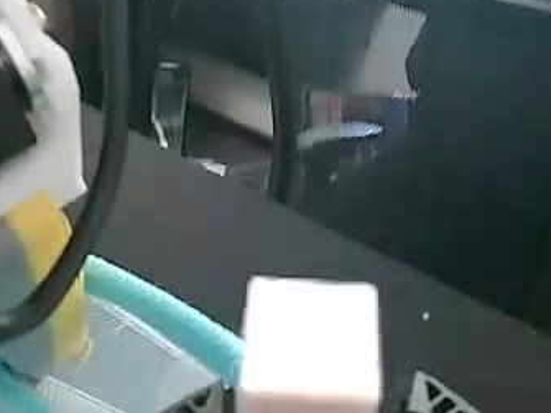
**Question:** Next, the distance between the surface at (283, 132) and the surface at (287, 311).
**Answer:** It's about 694 millimetres.

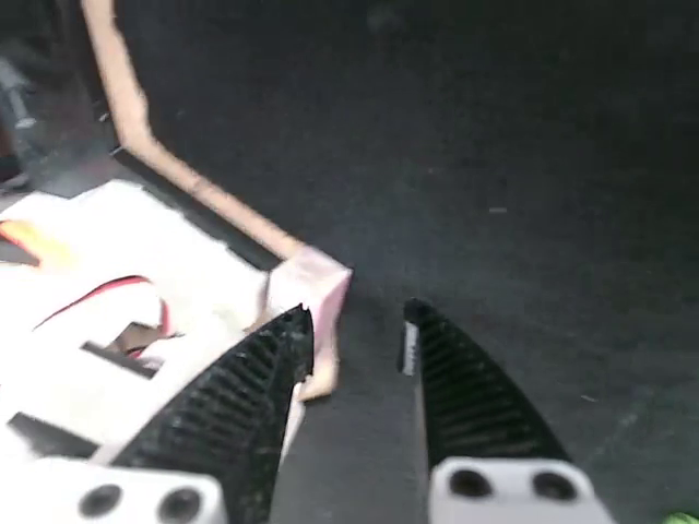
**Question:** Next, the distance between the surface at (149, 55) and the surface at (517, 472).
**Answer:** It's about 120 millimetres.

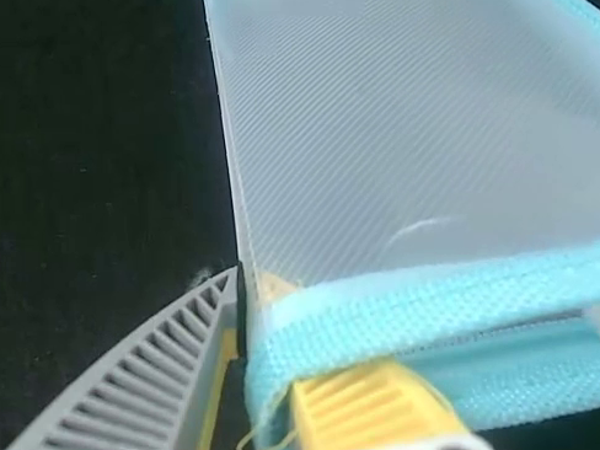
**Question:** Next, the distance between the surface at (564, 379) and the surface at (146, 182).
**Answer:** It's about 191 millimetres.

